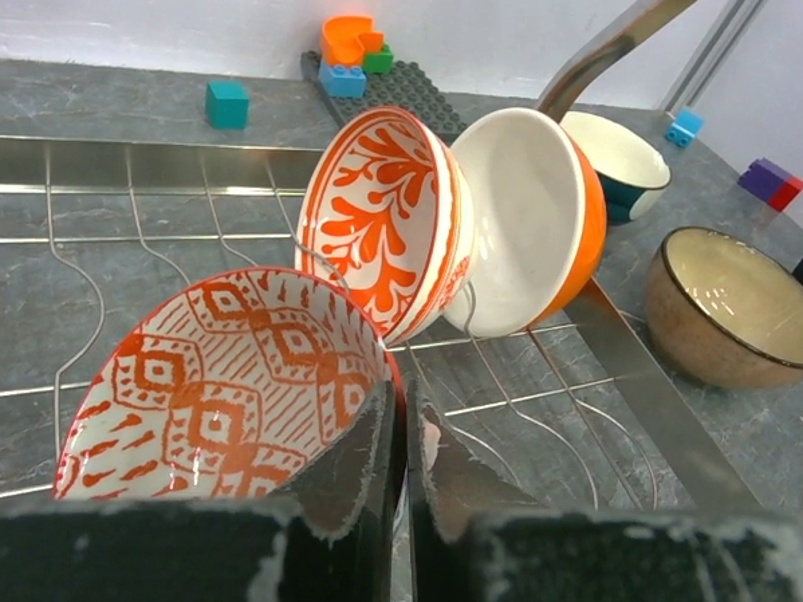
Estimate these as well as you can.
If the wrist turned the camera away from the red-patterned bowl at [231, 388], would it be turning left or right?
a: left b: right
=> b
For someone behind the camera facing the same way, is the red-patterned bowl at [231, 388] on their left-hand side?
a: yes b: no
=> a
